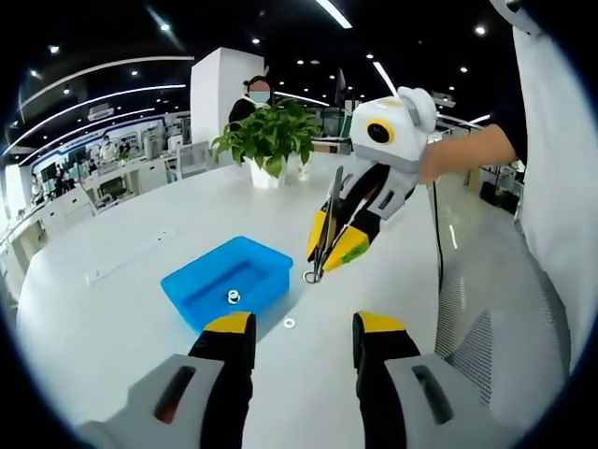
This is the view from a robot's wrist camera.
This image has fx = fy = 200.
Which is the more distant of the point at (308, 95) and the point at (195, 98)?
point at (308, 95)

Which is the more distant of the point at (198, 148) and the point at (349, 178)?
point at (198, 148)

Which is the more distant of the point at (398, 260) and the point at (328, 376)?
point at (398, 260)

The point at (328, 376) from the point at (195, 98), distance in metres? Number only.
4.152

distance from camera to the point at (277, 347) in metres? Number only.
0.205

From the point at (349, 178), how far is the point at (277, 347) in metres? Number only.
0.215

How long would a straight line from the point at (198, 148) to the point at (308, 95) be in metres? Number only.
4.141

